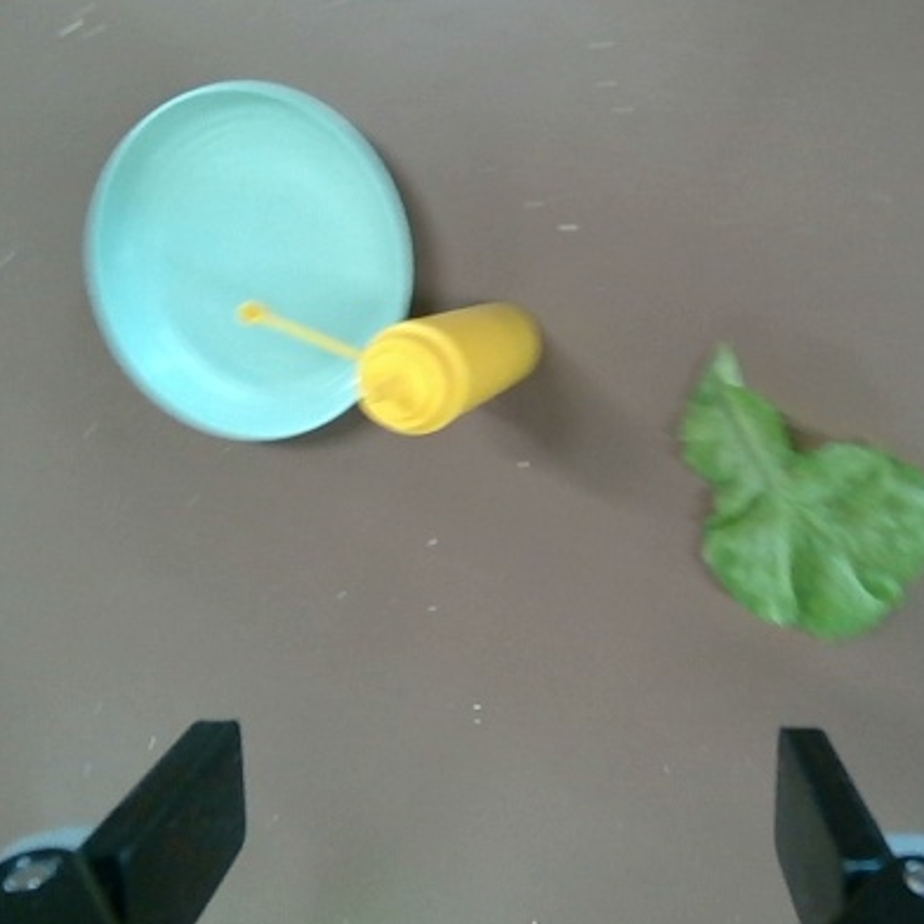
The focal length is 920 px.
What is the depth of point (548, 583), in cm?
53.7
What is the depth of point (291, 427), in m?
0.527
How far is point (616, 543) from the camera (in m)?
0.525
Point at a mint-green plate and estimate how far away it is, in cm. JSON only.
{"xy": [246, 194], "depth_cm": 52.6}
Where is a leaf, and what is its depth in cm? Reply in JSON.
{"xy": [816, 536], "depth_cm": 49.1}
